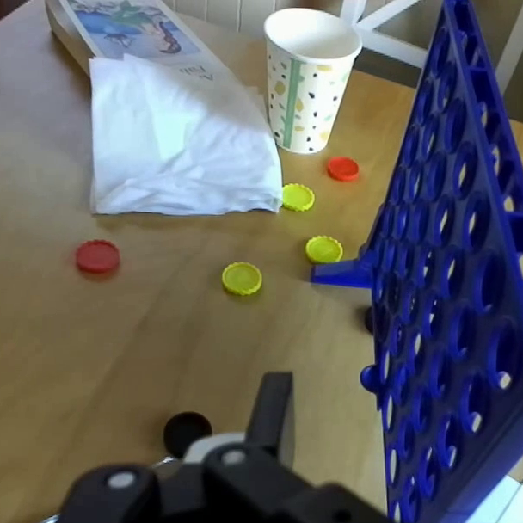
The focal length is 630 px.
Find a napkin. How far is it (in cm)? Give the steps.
Location: (186, 159)
Endpoints: (93, 136), (270, 133)
Size in pixels = √((270 - 93)² + (136 - 133)²) = 177 px
Physical size ≈ 16.3 cm
Distance = focal length × physical size / size in pixels = 630 × 16.3 / 177 = 58.0 cm
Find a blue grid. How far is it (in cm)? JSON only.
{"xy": [472, 378], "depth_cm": 25.4}
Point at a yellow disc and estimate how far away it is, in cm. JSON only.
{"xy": [239, 273], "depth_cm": 52.0}
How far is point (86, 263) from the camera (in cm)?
49.4
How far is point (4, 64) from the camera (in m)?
0.637
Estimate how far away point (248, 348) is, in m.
0.478
